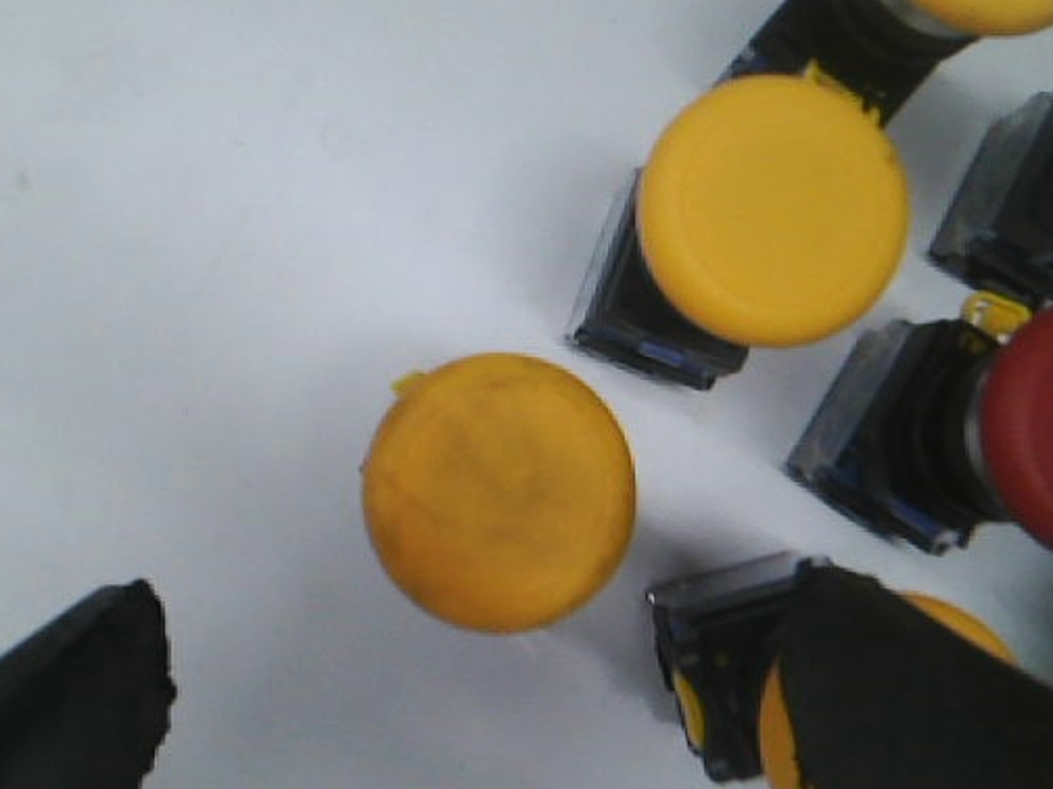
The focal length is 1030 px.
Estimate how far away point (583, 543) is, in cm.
14.2
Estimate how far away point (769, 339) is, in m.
0.146
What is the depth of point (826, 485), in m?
0.207
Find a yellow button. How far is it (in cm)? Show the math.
Location: (498, 466)
Edge pixels: (499, 355), (499, 631)
Size in pixels = 631 − 355 = 276 px
Physical size ≈ 3.8 cm
Depth = focal length × physical size / size in pixels = 1030 × 3.8 / 276 = 14.2 cm
